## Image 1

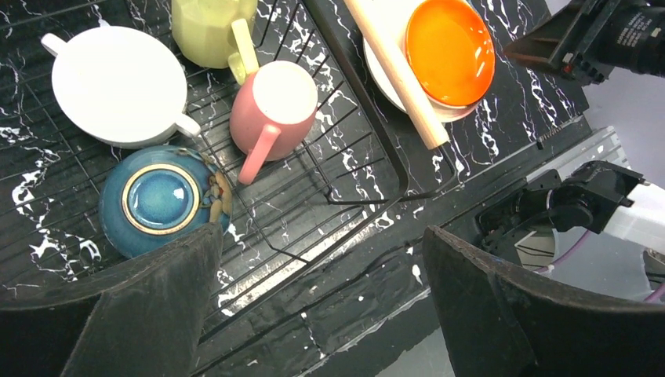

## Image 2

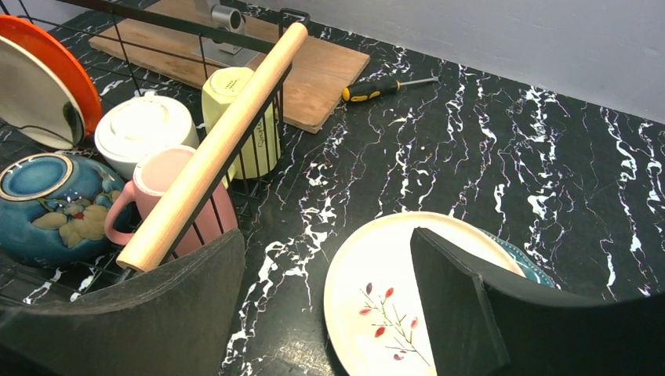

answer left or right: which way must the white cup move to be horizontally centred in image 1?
right
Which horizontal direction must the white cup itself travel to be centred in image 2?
right
